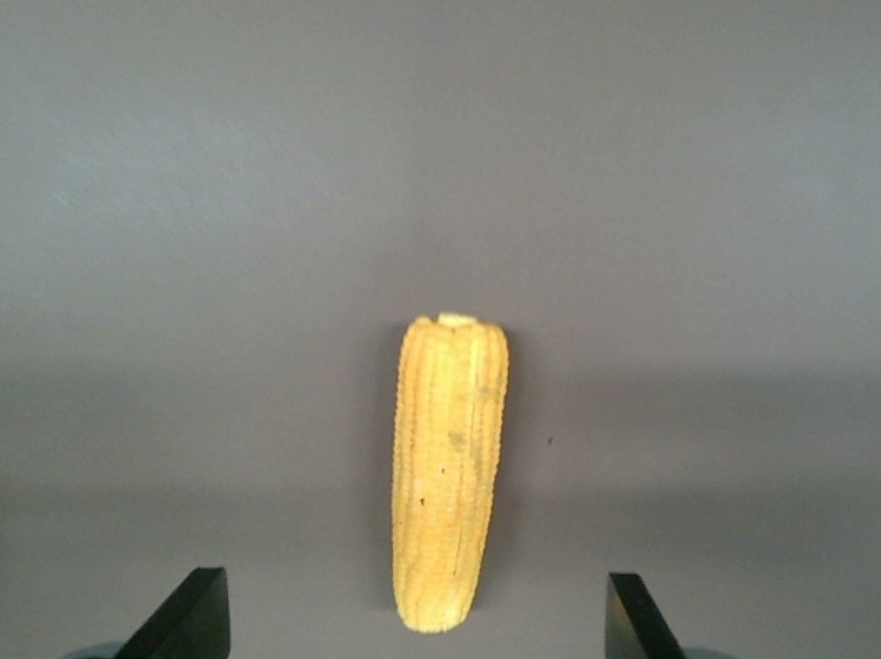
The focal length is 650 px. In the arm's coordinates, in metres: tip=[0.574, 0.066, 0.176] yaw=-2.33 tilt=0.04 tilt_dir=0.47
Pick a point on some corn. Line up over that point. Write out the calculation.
Corn: at (455, 355)
Going straight down, the gripper lands at: (448, 456)
Error right in the image: about 0.005 m
Error up in the image: about 0.046 m
Image right, in the arm's axes = (cos(yaw), sin(yaw)) = (cos(-2.33), sin(-2.33)) = (-0.688, -0.725)
Image up, in the arm's axes = (-sin(yaw), cos(yaw)) = (0.725, -0.688)
Move = error right * image right + error up * image up = 0.005 * (-0.688, -0.725) + 0.046 * (0.725, -0.688) = (0.030, -0.035) m
Target = tip + move = (0.574, 0.066) + (0.030, -0.035) = (0.604, 0.031) m
Distance to move = sqrt(0.030^2 + (-0.035)^2) = 0.046 m
Lined up to begin with (within 0.02 m)? 0.046 >= 0.02, so no
